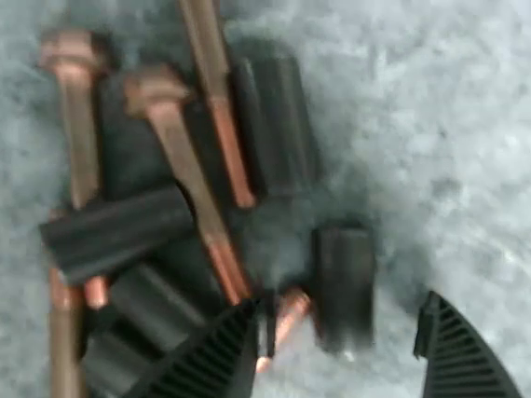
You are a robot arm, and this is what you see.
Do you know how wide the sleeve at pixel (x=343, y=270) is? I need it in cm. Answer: 1.9 centimetres
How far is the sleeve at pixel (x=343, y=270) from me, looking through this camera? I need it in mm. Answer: 114 millimetres, roughly.
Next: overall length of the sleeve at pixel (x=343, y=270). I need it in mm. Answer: around 36 millimetres
